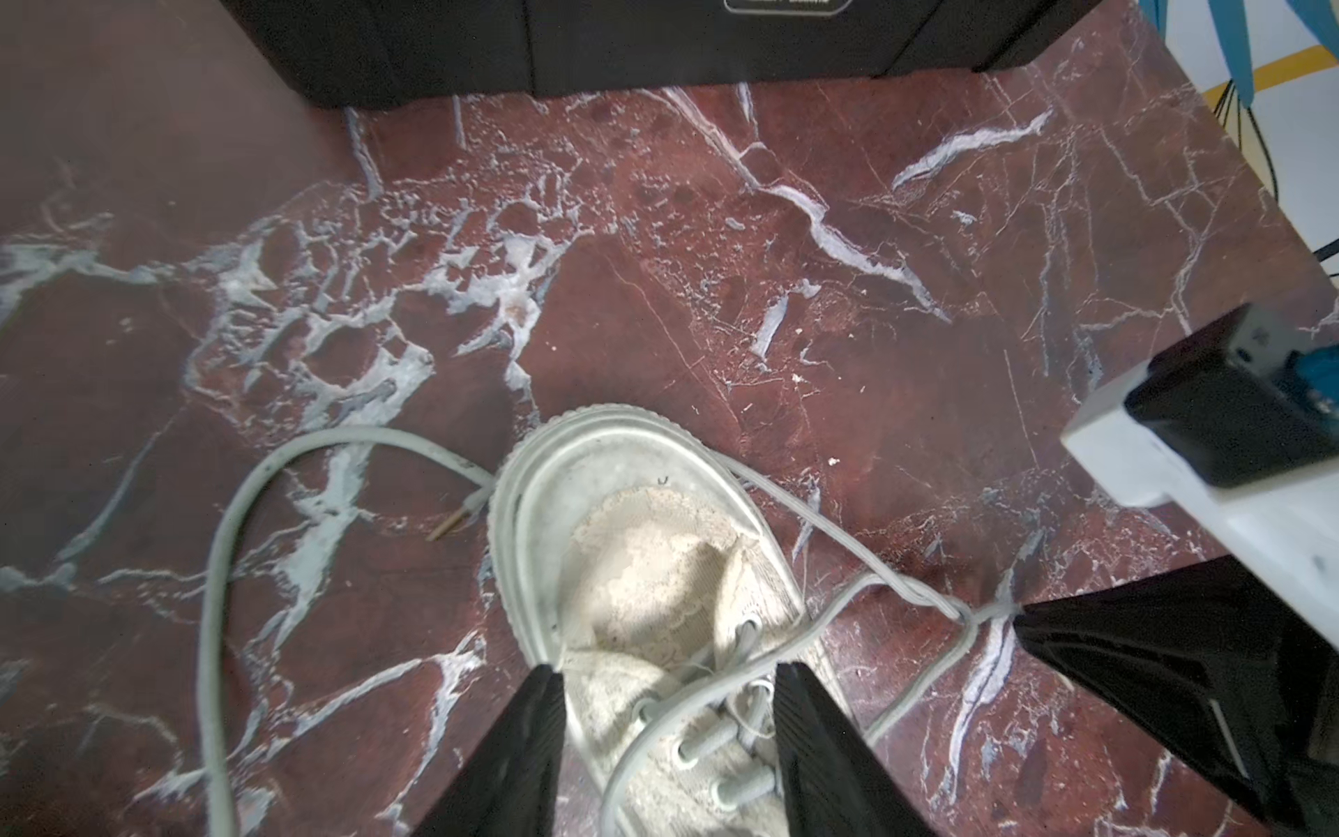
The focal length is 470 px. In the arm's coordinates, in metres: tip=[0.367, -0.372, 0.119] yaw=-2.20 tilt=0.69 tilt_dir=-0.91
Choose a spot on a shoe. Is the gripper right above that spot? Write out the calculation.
Shoe: at (637, 508)
Spot straight below the gripper: (624, 615)
Gap right in the image ≈ 0.002 m
Gap up in the image ≈ 0.033 m
Image right, in the arm's axes = (cos(yaw), sin(yaw)) = (cos(-2.20), sin(-2.20)) = (-0.589, -0.808)
Image up, in the arm's axes = (-sin(yaw), cos(yaw)) = (0.808, -0.589)
Move = gap right × image right + gap up × image up = 0.002 × (-0.589, -0.808) + 0.033 × (0.808, -0.589) = (0.025, -0.021) m
New position = tip + move = (0.367, -0.372) + (0.025, -0.021) = (0.392, -0.393) m
Distance to move = √(0.025² + (-0.021)²) = 0.033 m
Lined up (within 0.02 m)? 0.033 ≥ 0.02, so no
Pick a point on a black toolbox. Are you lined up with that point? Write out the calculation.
Black toolbox: at (579, 44)
Spot straight below the gripper: (624, 615)
Gap right in the image ≈ -0.022 m
Gap up in the image ≈ 0.208 m
Image right, in the arm's axes = (cos(yaw), sin(yaw)) = (cos(-2.20), sin(-2.20)) = (-0.589, -0.808)
Image up, in the arm's axes = (-sin(yaw), cos(yaw)) = (0.808, -0.589)
Move = gap right × image right + gap up × image up = -0.022 × (-0.589, -0.808) + 0.208 × (0.808, -0.589) = (0.181, -0.105) m
New position = tip + move = (0.367, -0.372) + (0.181, -0.105) = (0.548, -0.477) m
Distance to move = √(0.181² + (-0.105)²) = 0.209 m
Lined up (within 0.02 m)? 0.209 ≥ 0.02, so no
